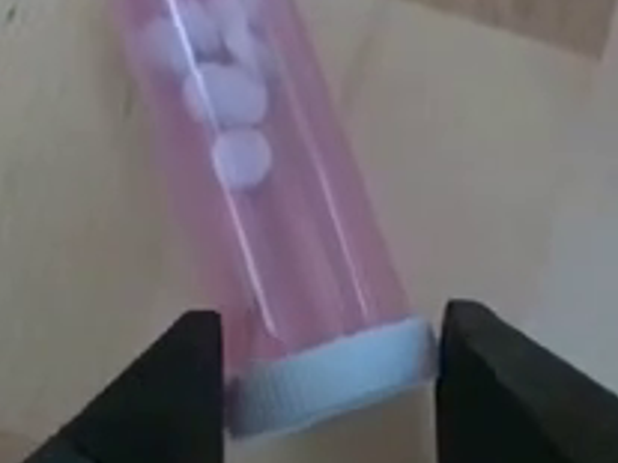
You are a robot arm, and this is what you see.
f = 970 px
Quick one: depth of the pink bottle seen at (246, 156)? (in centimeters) Around 11.9 centimeters
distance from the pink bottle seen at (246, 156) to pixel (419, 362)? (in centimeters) Around 3.3 centimeters
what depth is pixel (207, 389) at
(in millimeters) Around 95 millimeters
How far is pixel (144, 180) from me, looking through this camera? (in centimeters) Around 13.1 centimeters
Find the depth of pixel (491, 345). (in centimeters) Around 9.6 centimeters
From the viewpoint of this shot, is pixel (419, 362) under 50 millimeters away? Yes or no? No
